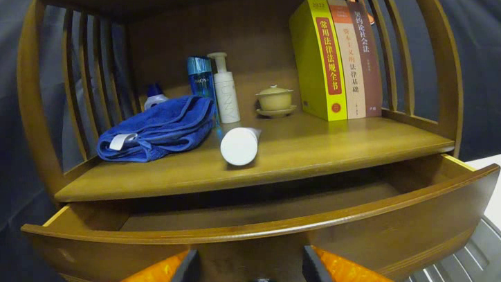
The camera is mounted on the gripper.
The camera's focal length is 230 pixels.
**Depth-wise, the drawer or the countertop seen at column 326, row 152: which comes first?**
drawer

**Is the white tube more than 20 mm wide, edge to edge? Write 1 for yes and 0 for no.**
1

